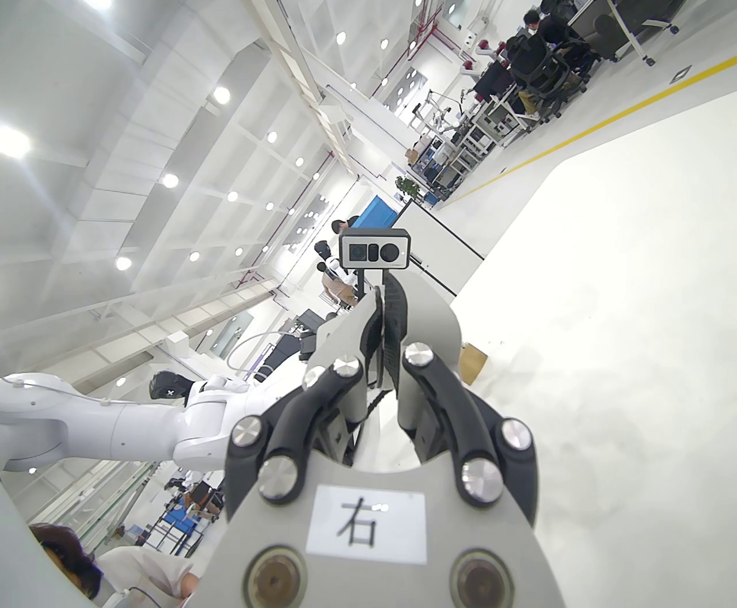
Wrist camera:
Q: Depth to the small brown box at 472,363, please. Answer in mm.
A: The small brown box at 472,363 has a depth from the camera of 339 mm.
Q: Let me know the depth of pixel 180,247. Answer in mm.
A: The z-distance from the camera to pixel 180,247 is 4468 mm.
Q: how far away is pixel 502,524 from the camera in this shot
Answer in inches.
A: Pixel 502,524 lies at roughly 2.1 in from the camera.
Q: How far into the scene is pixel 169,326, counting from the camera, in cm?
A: The distance between the lens and pixel 169,326 is 505.6 cm.
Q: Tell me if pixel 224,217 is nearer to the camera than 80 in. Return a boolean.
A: false
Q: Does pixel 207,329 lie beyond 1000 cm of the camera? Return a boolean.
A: false
